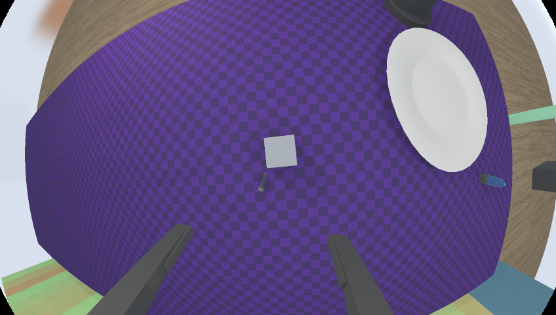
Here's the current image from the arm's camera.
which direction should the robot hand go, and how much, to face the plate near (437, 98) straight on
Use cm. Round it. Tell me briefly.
23 cm right and 9 cm up, then it's aligned.
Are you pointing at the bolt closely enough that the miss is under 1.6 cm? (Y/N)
N
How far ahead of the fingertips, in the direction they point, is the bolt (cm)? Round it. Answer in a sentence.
It's 13 cm.
